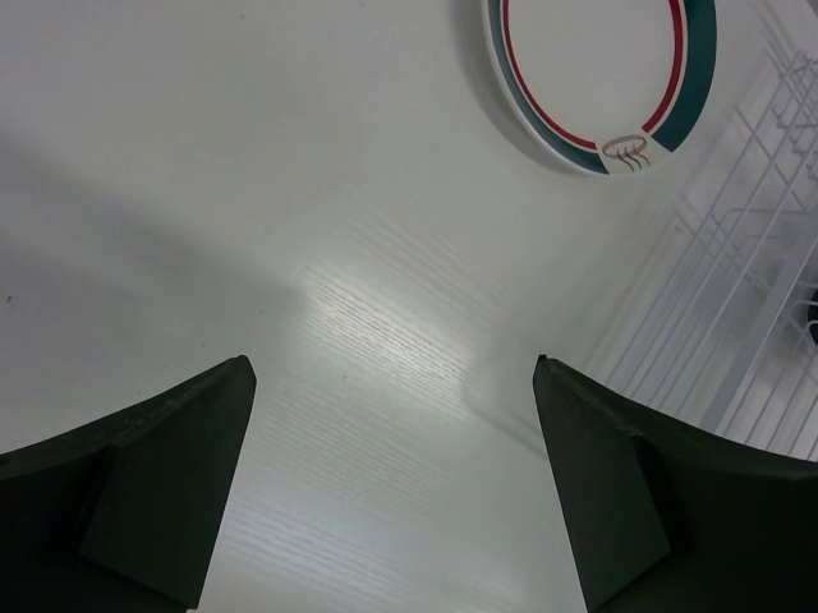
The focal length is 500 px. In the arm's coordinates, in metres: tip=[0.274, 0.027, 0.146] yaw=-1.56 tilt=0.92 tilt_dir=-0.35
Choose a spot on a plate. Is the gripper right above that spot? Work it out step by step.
Plate: at (606, 79)
Going straight down, the gripper lands at: (293, 334)
Gap right in the image ≈ 0.216 m
Gap up in the image ≈ 0.171 m
Image right, in the arm's axes = (cos(yaw), sin(yaw)) = (cos(-1.56), sin(-1.56)) = (0.011, -1.000)
Image up, in the arm's axes = (-sin(yaw), cos(yaw)) = (1.000, 0.011)
Move = gap right × image right + gap up × image up = 0.216 × (0.011, -1.000) + 0.171 × (1.000, 0.011) = (0.173, -0.214) m
Target = tip + move = (0.274, 0.027) + (0.173, -0.214) = (0.447, -0.187) m
Length of the move = √(0.173² + (-0.214)²) = 0.275 m
Lined up (within 0.02 m)? 0.275 ≥ 0.02, so no
